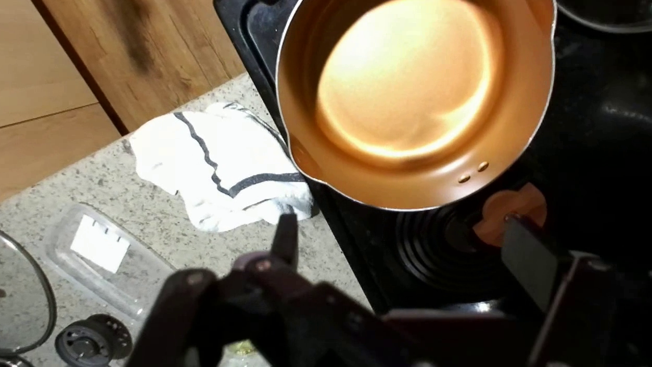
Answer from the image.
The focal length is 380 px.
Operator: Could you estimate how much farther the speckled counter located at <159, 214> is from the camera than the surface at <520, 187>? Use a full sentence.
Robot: Measured from the camera, the speckled counter located at <159, 214> sits behind the surface at <520, 187> by 28.7 centimetres.
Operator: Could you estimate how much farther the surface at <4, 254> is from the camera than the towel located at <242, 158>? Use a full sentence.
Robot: Measured from the camera, the surface at <4, 254> sits behind the towel located at <242, 158> by 13.8 centimetres.
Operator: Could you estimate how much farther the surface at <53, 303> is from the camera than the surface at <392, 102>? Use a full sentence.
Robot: Measured from the camera, the surface at <53, 303> sits behind the surface at <392, 102> by 22.8 centimetres.
